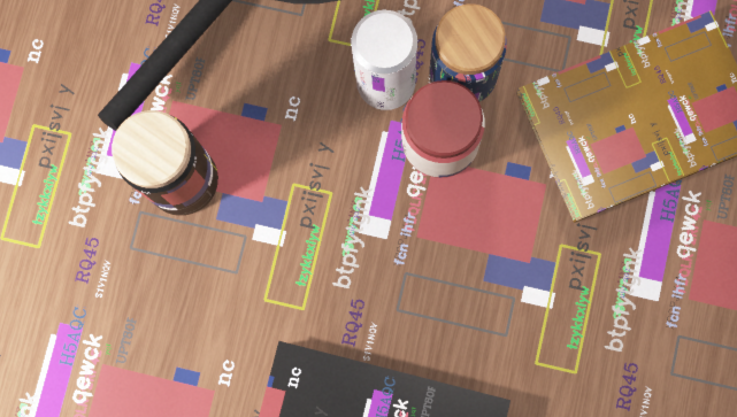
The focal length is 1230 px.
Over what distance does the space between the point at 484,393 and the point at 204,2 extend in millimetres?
416

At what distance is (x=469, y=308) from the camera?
1.078 metres

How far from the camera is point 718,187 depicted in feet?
3.572

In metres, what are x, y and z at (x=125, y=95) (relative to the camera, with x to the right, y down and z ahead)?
(-0.206, -0.096, 1.042)

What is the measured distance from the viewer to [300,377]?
3.444 feet

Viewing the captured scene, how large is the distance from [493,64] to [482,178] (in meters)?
0.131

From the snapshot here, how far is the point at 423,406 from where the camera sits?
104.4 cm

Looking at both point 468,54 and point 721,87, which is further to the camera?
point 721,87

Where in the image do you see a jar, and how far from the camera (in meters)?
(164,162), 0.952 meters

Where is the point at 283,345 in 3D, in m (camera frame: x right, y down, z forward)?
(-0.073, 0.117, 1.054)

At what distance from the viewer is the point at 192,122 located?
1.110 metres

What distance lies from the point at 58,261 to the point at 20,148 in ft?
0.359

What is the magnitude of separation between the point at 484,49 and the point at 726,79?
9.57 inches

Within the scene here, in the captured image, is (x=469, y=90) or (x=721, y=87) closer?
(x=469, y=90)

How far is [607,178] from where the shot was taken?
42.47 inches

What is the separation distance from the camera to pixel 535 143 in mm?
1099

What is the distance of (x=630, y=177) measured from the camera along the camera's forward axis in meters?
1.078

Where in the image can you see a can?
(385, 59)
